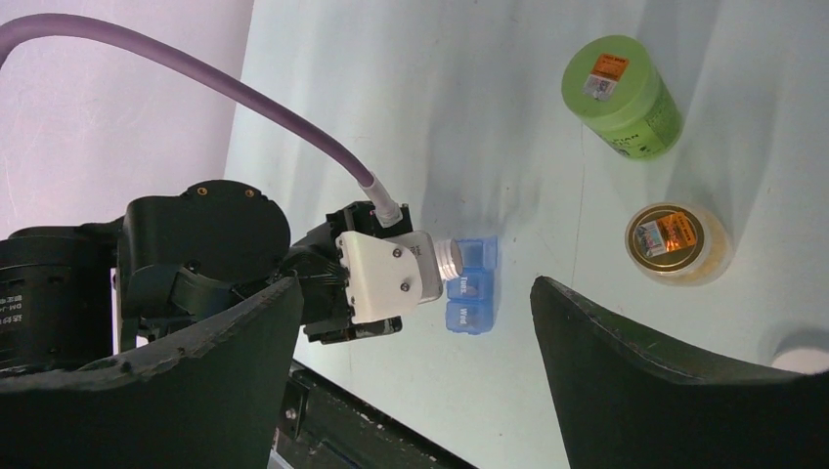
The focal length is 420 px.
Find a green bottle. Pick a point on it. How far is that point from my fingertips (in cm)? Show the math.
Where the fingertips would meet: at (416, 284), depth ≈ 14.9 cm
Green bottle: at (614, 92), depth ≈ 23.6 cm
Ahead = object depth - fingertip depth = 23.6 - 14.9 = 8.7 cm
Right of the fingertips ≈ 11.2 cm
Down from the fingertips ≈ -9.8 cm
Straight-line distance = sqrt(ahead^2 + right^2 + down^2) = sqrt(8.7^2 + 11.2^2 + (-9.8)^2) = 17.2 cm
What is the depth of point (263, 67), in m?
0.72
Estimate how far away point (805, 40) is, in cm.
26.5
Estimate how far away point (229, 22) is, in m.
0.79
